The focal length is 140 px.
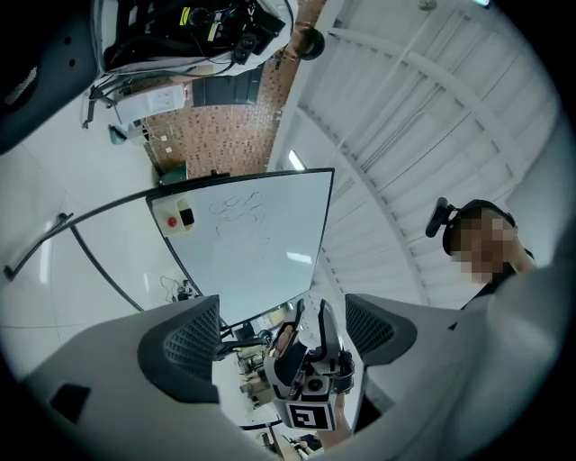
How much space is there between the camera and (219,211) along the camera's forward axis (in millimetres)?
525

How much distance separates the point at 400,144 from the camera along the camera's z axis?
111.8 cm

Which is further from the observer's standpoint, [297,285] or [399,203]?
[399,203]

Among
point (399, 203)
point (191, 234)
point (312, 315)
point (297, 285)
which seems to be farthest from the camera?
point (312, 315)

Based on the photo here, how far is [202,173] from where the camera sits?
2.564m

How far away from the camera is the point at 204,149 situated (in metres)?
2.110

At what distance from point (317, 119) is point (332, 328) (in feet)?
9.218

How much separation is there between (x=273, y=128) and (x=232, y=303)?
295.0 cm

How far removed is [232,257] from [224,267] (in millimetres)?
76

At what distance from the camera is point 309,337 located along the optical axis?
445.9 centimetres

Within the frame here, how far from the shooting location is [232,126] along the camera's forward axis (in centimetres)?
198.7

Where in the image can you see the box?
[175,216]

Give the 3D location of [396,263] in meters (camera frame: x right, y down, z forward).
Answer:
(1.522, 0.503, 1.528)

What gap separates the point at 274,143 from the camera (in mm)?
2712

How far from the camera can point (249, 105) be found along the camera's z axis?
69.48 inches

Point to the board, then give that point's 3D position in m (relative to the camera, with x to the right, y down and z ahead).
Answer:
[252, 242], at (-0.172, 0.082, 0.687)

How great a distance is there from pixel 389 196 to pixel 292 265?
1.506 m

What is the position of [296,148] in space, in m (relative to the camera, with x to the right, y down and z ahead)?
(0.232, -1.679, 2.644)

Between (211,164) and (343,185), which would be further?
(211,164)
